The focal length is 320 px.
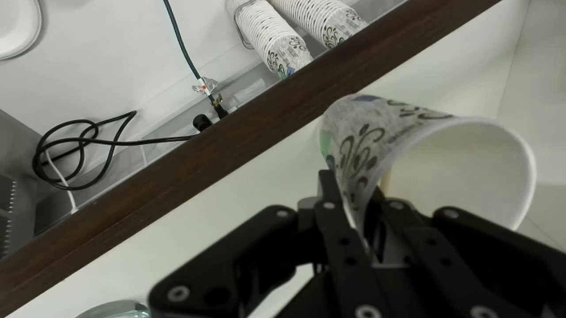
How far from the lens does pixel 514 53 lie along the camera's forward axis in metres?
0.303

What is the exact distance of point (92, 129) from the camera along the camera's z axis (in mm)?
855

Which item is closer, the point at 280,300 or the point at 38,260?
the point at 38,260

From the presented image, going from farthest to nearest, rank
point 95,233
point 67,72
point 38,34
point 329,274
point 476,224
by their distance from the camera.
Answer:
point 67,72 > point 38,34 > point 95,233 > point 476,224 > point 329,274

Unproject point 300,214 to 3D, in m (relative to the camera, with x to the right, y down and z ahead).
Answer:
(0.006, 0.022, 0.130)

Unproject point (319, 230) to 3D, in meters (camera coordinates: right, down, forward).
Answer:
(0.011, 0.023, 0.107)

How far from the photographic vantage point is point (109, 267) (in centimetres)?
25.0

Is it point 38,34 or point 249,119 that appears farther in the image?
point 38,34

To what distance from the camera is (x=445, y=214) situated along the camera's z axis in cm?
12.0

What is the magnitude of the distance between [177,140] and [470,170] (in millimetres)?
688

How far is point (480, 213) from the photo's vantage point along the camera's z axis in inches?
7.34

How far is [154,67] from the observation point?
33.27 inches

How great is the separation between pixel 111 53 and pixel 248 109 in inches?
26.45

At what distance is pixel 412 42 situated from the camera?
25.3 centimetres

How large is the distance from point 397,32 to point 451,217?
19.3 cm

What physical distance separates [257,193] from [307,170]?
4.7 cm

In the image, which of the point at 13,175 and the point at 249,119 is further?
the point at 13,175

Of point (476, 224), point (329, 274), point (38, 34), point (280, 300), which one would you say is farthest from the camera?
point (38, 34)

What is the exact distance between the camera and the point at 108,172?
802mm

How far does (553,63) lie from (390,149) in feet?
0.827

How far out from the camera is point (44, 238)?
0.264 meters

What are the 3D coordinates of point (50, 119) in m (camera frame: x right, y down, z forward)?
(-0.592, -0.105, 0.817)

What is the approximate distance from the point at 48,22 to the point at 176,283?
0.818 metres
